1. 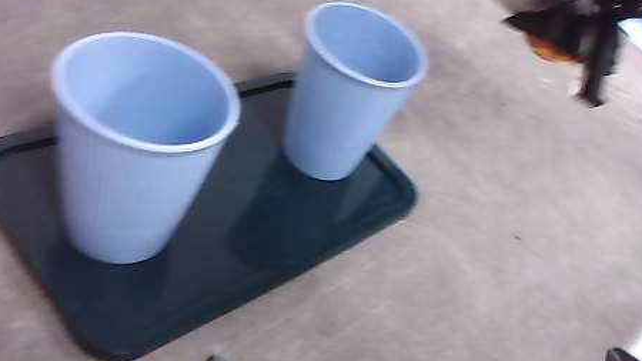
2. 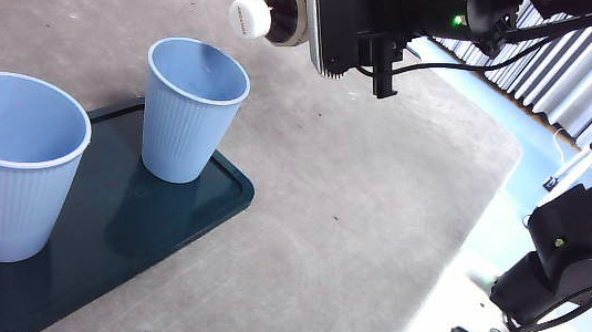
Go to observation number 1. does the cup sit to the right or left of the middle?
Left
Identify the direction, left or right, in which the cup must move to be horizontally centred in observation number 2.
Right
